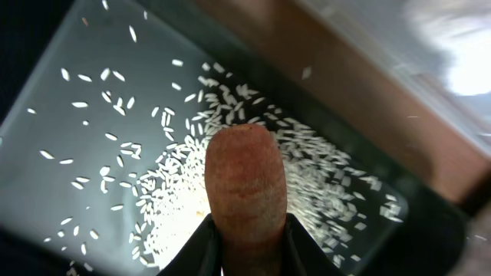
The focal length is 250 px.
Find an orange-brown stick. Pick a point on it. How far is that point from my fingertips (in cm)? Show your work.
Where the fingertips would meet: pixel (245, 226), depth ≈ 9.5 cm
Orange-brown stick: pixel (244, 172), depth ≈ 7.6 cm
Ahead = object depth - fingertip depth = 7.6 - 9.5 = -1.9 cm
Right of the fingertips ≈ 0.0 cm
Down from the fingertips ≈ -2.4 cm
Distance = sqrt(ahead^2 + right^2 + down^2) = sqrt((-1.9)^2 + 0.0^2 + (-2.4)^2) = 3.1 cm
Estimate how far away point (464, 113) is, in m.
0.171
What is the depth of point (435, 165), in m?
0.180
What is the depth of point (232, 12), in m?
0.145
